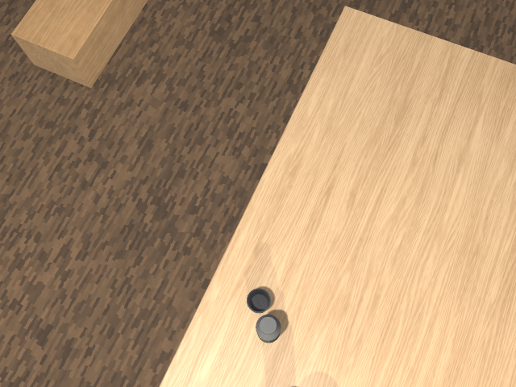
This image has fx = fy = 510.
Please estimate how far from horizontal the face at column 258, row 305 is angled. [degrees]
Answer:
0 degrees.
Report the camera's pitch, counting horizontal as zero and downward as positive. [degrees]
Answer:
70 degrees.
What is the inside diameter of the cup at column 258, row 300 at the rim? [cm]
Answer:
4.3 cm.
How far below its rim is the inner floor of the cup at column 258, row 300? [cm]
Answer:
3.8 cm.
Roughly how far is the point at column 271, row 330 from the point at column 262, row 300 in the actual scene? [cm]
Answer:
13.0 cm.
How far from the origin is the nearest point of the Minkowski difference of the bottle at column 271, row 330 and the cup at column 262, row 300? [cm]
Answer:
1.0 cm.
